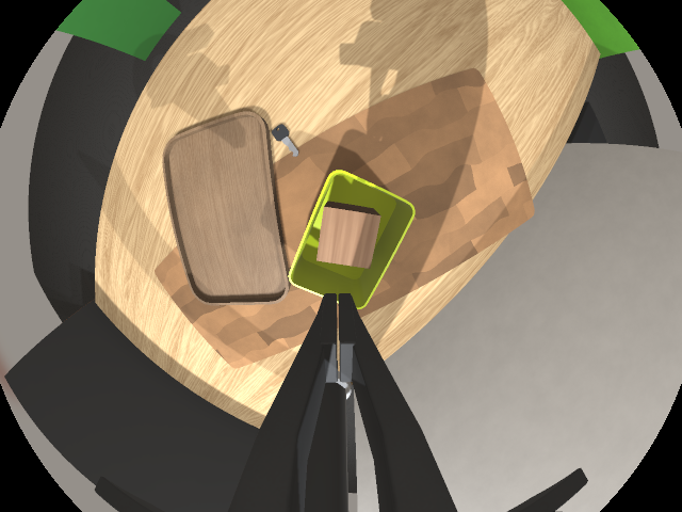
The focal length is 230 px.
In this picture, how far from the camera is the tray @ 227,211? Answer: It's roughly 265 millimeters from the lens.
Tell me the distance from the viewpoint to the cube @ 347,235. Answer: 218 millimeters or so.
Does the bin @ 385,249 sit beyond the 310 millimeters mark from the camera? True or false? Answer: False.
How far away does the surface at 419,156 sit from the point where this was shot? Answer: Around 244 millimeters.
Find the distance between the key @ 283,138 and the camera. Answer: Approximately 235 millimeters.
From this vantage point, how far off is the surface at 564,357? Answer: I'd estimate 275 millimeters.
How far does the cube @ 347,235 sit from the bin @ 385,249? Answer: ~47 millimeters
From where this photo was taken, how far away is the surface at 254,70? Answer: Roughly 206 millimeters from the viewpoint.
